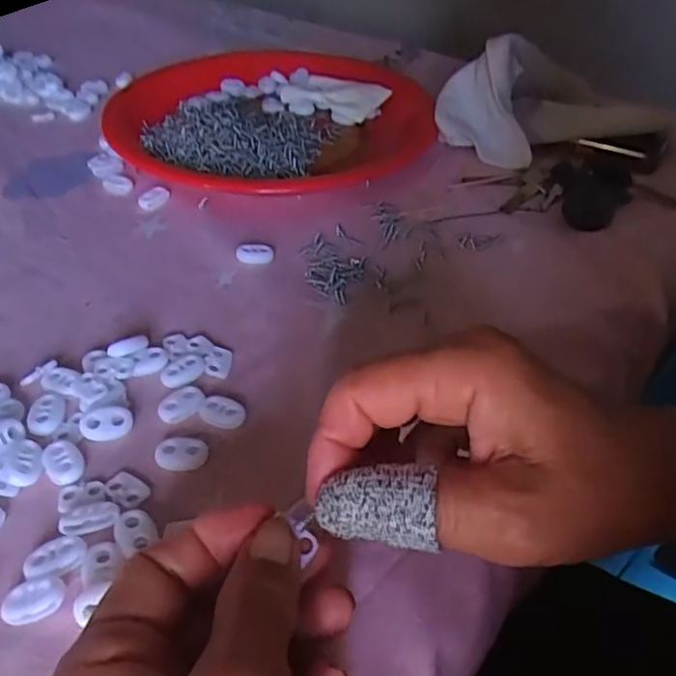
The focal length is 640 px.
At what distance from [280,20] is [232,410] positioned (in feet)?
1.866

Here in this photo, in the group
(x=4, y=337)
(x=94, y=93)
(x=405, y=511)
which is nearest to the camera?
(x=405, y=511)

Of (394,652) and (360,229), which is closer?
(394,652)

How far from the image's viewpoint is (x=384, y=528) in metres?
0.194

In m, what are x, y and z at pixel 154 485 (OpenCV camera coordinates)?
(-0.078, 0.063, 0.270)

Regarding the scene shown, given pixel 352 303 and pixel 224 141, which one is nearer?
pixel 352 303

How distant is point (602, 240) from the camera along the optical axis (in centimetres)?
40.8

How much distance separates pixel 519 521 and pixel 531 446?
0.077ft

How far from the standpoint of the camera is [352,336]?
34.6 cm

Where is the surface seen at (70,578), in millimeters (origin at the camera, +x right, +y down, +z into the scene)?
(-98, 88, 233)

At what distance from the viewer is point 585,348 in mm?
337

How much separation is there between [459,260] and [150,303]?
0.185 metres

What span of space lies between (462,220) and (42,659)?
0.335 metres

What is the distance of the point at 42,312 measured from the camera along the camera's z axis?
13.84 inches

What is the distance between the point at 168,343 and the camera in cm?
33.2

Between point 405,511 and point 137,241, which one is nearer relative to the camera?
point 405,511

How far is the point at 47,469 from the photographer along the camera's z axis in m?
0.268

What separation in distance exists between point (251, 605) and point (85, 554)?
96 mm

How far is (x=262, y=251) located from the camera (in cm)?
38.5

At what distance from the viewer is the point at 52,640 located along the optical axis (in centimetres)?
21.9

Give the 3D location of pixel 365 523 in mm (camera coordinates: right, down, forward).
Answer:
(9, 58, 198)

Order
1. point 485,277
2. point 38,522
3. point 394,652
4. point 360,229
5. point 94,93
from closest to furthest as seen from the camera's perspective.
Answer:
point 394,652 < point 38,522 < point 485,277 < point 360,229 < point 94,93

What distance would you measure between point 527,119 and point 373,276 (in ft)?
0.688
